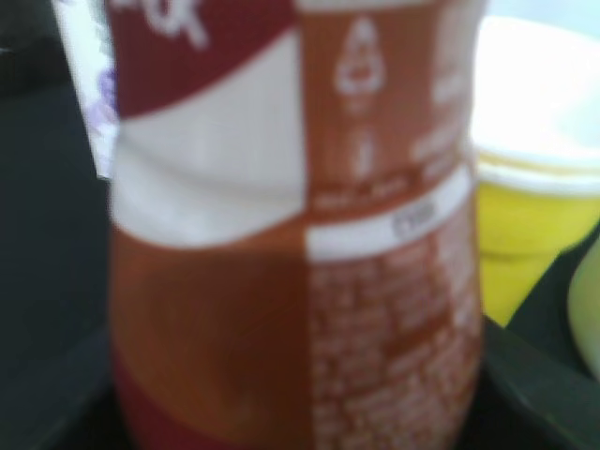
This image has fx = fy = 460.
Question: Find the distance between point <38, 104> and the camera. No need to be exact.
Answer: Maybe 23cm.

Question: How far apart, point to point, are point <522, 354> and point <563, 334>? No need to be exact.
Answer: 9cm

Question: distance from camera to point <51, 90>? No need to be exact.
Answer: It's 24cm away.

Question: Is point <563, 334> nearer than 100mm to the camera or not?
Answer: No.

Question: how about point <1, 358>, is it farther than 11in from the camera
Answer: No.

